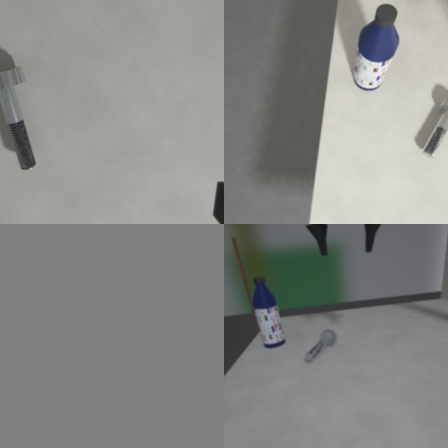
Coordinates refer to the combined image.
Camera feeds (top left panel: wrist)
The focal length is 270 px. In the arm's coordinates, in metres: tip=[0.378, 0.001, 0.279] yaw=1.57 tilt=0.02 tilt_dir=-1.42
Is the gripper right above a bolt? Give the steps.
Bolt: pixel (11, 110)
Spot straight below the gripper: (80, 88)
Gap right in the image ~ -0.077 m
Gap up in the image ~ -0.016 m
Image right, in the arm's axes = (cos(yaw), sin(yaw)) = (cos(1.57), sin(1.57)) = (0.001, 1.000)
Image up, in the arm's axes = (-sin(yaw), cos(yaw)) = (-1.000, 0.001)
Move = gap right * image right + gap up * image up = -0.077 * (0.001, 1.000) + (-0.016) * (-1.000, 0.001) = (0.016, -0.077) m
New position = tip + move = (0.378, 0.001) + (0.016, -0.077) = (0.394, -0.076) m
Length of the move = sqrt(0.016**2 + (-0.077)**2) = 0.079 m
Lined up (within 0.02 m)? 0.079 >= 0.02, so no
